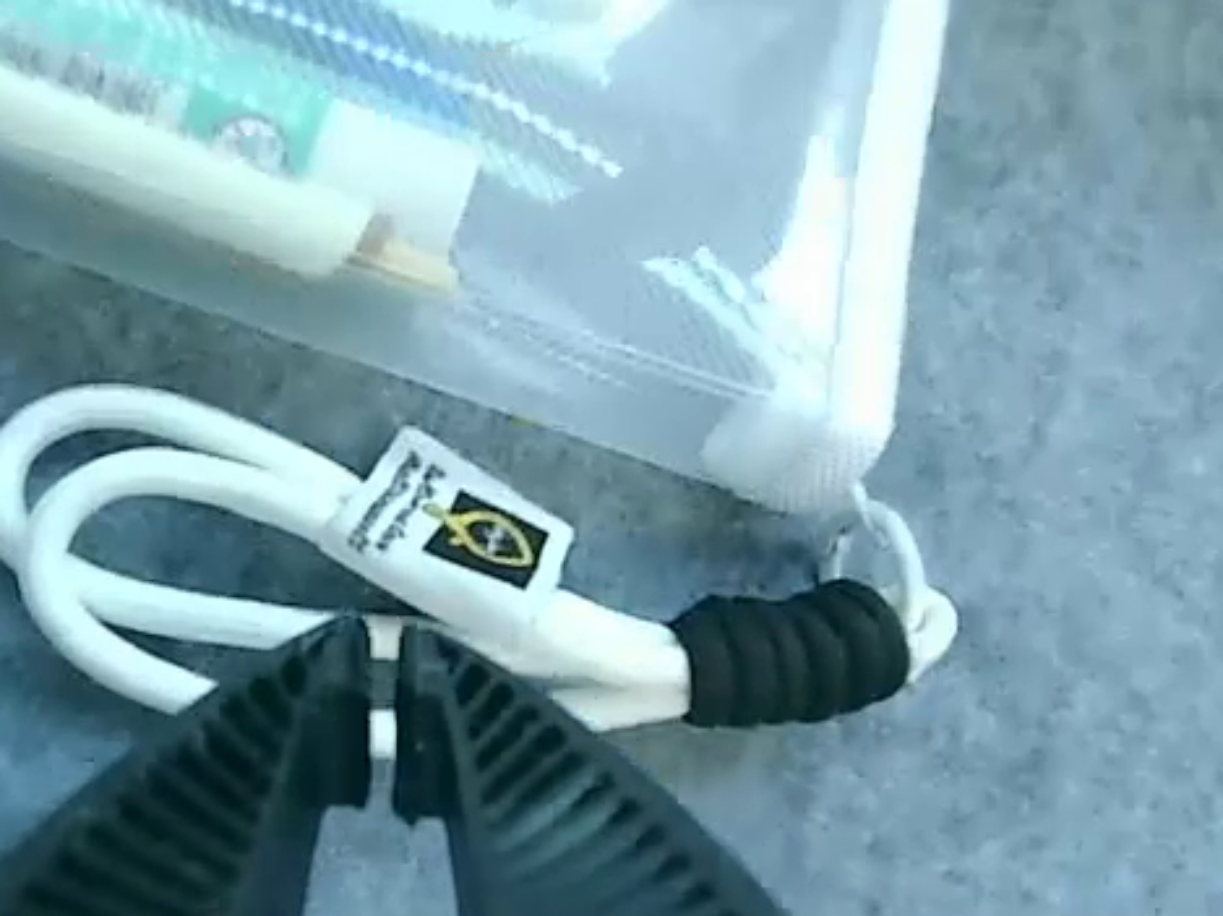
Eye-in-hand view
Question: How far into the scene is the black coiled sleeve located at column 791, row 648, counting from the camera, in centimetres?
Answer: Roughly 15.0 centimetres from the viewpoint.

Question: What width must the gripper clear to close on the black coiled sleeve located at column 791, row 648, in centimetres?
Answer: Around 1.6 centimetres, I'd say.

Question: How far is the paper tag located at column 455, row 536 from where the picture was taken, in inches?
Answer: Approximately 5.7 inches.

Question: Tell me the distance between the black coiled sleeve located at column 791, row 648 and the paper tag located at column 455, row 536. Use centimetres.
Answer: Roughly 4.6 centimetres.

